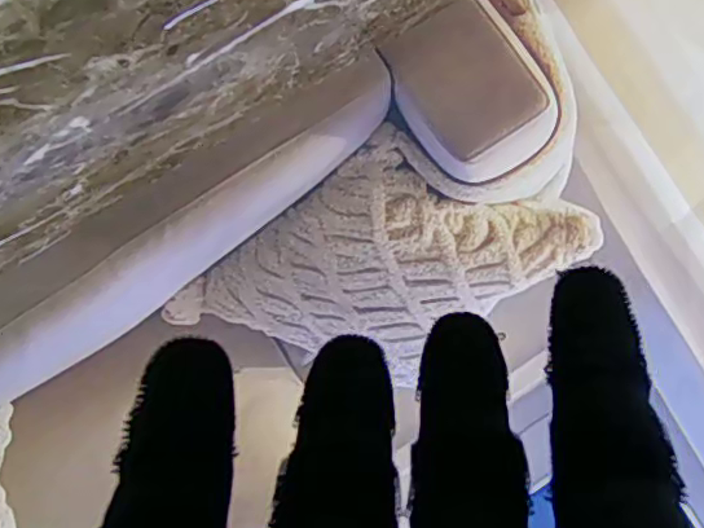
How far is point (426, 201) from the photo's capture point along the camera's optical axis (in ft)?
1.652

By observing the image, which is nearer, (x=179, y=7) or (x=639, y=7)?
(x=179, y=7)

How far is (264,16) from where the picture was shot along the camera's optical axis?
352 millimetres

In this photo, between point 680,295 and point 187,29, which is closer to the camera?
point 187,29

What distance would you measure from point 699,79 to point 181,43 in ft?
1.169

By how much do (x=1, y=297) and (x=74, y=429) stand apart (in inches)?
4.26

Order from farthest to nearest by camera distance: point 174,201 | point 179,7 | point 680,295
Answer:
1. point 174,201
2. point 680,295
3. point 179,7

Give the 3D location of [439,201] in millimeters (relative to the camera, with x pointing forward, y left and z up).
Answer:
(502, -64, 45)

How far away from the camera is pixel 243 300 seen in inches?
20.61

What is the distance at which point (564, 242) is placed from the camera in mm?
477

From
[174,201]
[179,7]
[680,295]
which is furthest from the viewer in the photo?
[174,201]

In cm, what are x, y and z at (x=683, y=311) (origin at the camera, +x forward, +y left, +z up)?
(45.8, -22.8, -3.2)

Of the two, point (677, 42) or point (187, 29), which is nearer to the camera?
point (187, 29)

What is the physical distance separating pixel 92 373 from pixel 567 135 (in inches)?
15.00

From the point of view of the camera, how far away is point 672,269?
0.463 meters

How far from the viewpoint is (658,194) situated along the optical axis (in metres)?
0.473

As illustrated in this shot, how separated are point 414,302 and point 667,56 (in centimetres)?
25.3

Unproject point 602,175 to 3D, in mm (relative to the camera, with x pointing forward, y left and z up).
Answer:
(481, -177, 63)

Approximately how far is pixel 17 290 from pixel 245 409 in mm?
186

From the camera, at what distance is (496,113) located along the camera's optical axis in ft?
1.608

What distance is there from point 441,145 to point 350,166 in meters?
0.070

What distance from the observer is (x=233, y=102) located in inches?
17.96

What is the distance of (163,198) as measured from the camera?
1.724 feet
